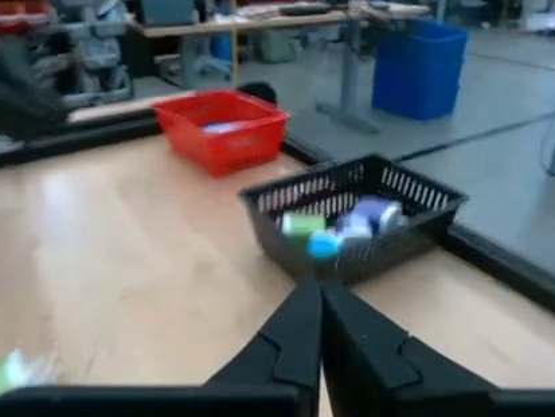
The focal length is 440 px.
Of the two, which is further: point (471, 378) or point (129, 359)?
point (129, 359)

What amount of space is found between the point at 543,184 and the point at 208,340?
2.29 meters

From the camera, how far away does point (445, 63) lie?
2.68 metres

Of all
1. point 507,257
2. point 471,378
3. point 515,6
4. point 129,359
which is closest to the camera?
point 471,378

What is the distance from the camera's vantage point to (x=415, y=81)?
2709 mm

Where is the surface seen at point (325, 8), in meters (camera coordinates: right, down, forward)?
(0.256, -1.055, 2.344)

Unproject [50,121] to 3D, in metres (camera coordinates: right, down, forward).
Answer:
(-0.151, -0.057, 0.291)

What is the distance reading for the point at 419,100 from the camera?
2.75 metres

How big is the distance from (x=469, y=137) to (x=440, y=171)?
1.799ft

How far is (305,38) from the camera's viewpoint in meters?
3.88

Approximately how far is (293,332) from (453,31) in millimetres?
3046

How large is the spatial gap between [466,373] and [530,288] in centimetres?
29.8

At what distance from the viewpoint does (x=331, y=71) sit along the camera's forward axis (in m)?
3.82

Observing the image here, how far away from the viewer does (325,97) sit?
10.697ft

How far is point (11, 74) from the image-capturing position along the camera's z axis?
0.31 m

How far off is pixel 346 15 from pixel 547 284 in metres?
2.28

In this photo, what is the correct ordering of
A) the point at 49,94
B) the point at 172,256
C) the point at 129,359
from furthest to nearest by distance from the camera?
the point at 172,256 → the point at 49,94 → the point at 129,359

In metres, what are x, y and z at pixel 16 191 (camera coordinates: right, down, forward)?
(-0.281, -0.018, 0.469)

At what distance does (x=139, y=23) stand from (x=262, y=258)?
183.4 centimetres

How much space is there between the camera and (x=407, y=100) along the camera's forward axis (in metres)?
2.81

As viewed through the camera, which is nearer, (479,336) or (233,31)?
(479,336)

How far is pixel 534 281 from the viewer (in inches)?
12.28

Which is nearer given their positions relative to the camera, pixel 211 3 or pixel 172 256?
pixel 172 256
